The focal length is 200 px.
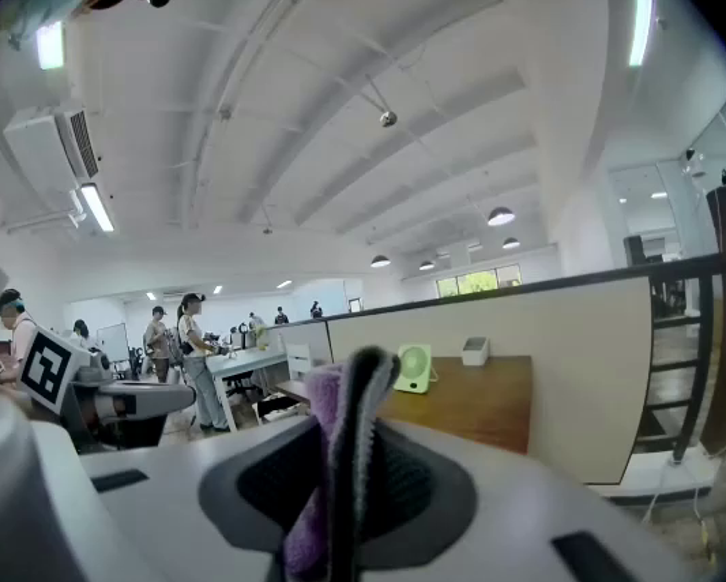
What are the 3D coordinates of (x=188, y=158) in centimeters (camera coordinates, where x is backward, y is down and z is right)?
(-204.1, -190.7, -231.8)

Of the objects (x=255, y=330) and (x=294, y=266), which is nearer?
(x=255, y=330)

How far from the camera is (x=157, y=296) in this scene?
3.534 m

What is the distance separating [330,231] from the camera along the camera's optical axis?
5609 mm

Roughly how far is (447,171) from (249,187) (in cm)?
381.3

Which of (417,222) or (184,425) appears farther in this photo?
(417,222)

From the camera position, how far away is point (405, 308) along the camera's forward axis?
1.082 metres

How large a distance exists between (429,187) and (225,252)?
4.767 meters

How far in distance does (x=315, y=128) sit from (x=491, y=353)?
3.229 metres

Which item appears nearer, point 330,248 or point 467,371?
point 467,371

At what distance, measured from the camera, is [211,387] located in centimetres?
169.8

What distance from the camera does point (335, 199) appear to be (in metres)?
4.501

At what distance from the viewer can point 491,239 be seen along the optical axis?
5595 mm

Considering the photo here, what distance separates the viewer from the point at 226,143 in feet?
7.443

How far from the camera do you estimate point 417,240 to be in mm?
6349

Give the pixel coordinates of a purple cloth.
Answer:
(307, 521)

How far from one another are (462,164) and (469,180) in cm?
50.0

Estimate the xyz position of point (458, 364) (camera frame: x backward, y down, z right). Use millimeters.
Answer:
(-795, 301, 407)
